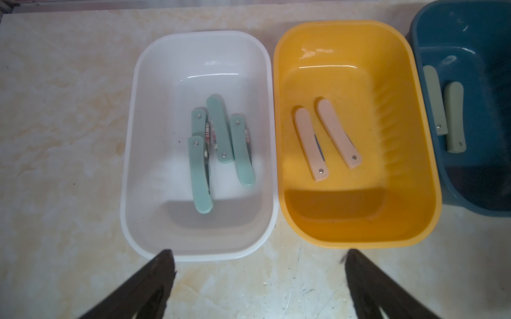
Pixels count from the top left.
Input: Is the yellow bin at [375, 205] found on the right side of the jaws from the camera's view?
Output: Yes.
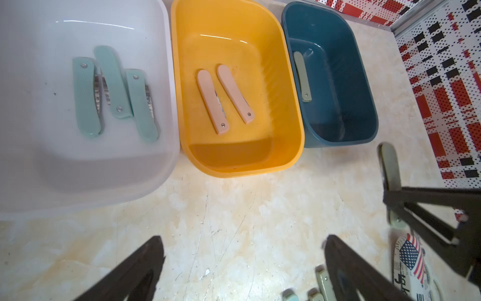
Input: Is the yellow bin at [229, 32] found on the right side of the jaws from the camera's view?
Output: No.
